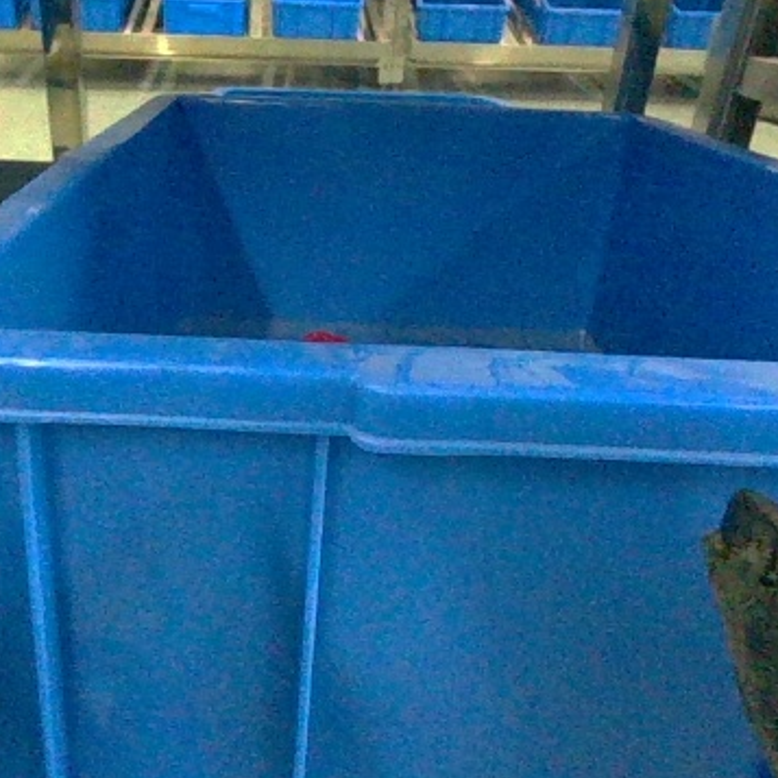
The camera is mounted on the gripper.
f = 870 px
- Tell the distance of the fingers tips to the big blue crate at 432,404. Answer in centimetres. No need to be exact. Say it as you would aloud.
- eight centimetres
